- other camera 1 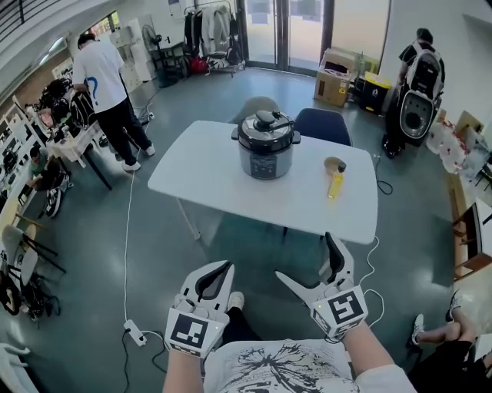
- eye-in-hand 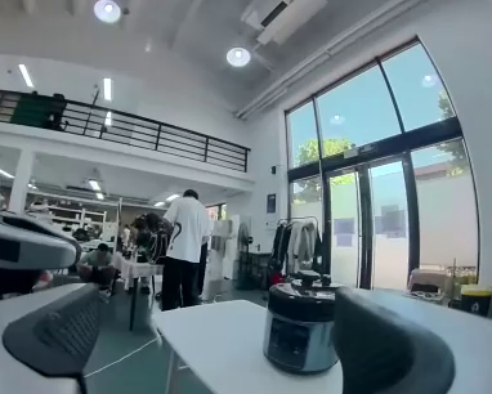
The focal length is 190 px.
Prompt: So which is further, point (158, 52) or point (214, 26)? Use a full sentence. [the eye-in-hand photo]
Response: Between point (158, 52) and point (214, 26), the object deeper in the scene is point (158, 52).

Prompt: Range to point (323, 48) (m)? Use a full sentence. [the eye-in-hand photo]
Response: As far as I can tell, point (323, 48) is 4.24 metres from the camera.

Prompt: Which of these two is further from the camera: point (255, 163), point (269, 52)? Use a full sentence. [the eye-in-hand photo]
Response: Of point (255, 163) and point (269, 52), the one farther from the camera is point (255, 163).

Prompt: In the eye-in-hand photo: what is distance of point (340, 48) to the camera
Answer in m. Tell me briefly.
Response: Point (340, 48) is at a depth of 4.12 metres.

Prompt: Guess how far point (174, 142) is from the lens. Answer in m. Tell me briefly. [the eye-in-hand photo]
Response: The picture puts point (174, 142) at a depth of 5.73 metres.

